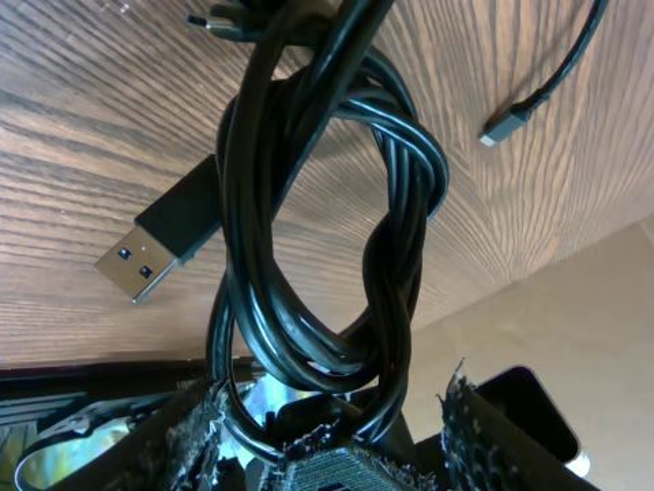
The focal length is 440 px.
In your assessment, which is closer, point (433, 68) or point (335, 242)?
point (433, 68)

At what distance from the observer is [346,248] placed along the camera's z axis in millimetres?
313

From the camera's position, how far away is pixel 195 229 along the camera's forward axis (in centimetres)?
11.4

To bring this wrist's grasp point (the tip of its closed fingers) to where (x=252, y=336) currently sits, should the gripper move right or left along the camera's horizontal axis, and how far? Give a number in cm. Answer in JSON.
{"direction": "left", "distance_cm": 1.9}

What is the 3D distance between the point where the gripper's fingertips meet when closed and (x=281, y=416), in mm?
33

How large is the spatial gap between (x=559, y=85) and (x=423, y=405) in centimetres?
73.7

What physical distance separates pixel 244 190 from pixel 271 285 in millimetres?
23

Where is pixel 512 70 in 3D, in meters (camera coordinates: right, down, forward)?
(0.083, -0.078, 0.194)

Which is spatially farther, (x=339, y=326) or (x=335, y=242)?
(x=339, y=326)

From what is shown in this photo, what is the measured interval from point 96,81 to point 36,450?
0.314 m

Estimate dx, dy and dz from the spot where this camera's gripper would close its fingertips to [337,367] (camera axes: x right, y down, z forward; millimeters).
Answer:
(1, 1, 31)

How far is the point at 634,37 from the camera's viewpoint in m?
0.206

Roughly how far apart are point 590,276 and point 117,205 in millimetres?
796

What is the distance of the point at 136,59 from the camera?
0.122 m

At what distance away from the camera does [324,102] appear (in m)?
0.103

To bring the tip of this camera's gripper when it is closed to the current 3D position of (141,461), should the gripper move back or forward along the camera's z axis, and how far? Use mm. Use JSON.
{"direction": "back", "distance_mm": 35}

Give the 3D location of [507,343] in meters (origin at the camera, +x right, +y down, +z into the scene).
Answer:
(0.329, 0.177, 0.794)

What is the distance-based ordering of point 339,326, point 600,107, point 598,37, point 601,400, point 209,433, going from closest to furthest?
point 209,433, point 598,37, point 600,107, point 339,326, point 601,400

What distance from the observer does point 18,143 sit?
132 millimetres

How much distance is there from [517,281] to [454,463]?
77.8 cm

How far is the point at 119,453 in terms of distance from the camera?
2.45 inches

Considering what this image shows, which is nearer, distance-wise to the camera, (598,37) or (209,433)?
(209,433)

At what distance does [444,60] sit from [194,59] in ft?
0.314

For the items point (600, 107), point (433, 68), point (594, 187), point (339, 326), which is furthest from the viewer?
point (339, 326)

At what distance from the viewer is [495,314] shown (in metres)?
0.813

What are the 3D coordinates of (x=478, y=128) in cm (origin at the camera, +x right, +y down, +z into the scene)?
(8.0, -6.1, 23.0)

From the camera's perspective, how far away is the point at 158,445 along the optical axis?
65 mm
